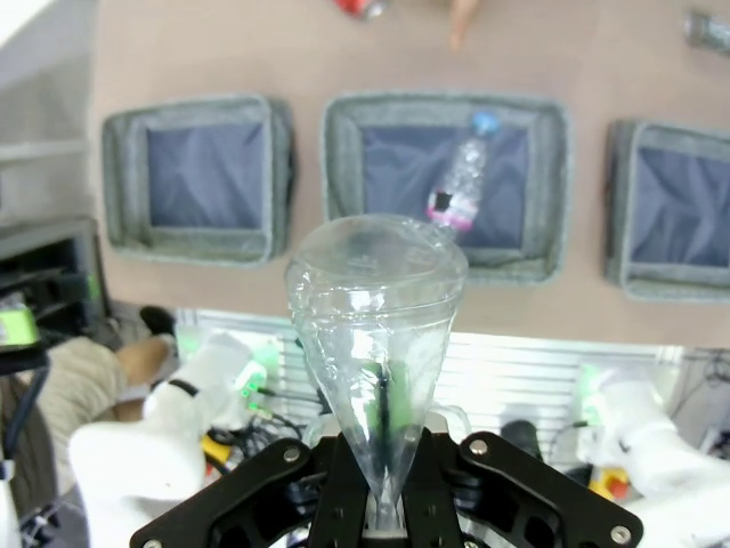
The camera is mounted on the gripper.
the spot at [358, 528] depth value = 3.0 inches
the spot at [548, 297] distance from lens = 21.4 inches
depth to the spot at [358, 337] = 4.0 inches
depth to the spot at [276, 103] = 19.4 inches
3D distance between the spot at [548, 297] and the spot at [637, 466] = 12.7 inches
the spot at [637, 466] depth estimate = 20.3 inches
